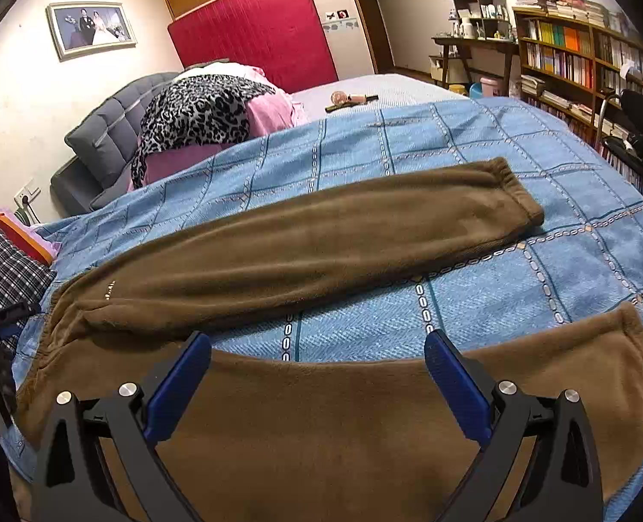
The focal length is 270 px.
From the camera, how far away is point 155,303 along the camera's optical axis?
0.279 m

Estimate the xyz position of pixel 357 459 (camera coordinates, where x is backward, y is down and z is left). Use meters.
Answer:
(-0.139, 0.133, -0.025)

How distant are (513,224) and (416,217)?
0.392 feet

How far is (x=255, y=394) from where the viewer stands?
19.6 centimetres

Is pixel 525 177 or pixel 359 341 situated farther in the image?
pixel 525 177

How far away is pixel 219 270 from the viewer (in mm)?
316

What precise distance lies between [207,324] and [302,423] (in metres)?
0.148

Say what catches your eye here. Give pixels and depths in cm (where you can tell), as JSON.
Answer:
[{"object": "brown pants", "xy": [319, 244], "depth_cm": 30.4}, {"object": "blue quilt", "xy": [512, 158], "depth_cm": 33.4}, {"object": "bookshelf", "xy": [577, 60]}, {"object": "leopard-print garment", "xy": [199, 111], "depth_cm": 81.7}, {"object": "red headboard", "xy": [254, 34]}, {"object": "elastic cuff", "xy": [512, 188], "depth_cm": 27.1}]

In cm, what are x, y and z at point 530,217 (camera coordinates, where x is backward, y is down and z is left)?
(-23.2, -5.0, -24.2)

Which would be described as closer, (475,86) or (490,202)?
(490,202)

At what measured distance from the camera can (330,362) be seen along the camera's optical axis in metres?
0.206

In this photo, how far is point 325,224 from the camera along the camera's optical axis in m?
0.327

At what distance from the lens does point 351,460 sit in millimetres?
139

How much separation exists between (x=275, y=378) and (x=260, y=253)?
0.163 metres

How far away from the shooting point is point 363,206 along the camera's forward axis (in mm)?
334

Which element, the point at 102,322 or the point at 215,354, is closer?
the point at 215,354

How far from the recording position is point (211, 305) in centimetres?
26.5

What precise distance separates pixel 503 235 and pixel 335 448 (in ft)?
0.859
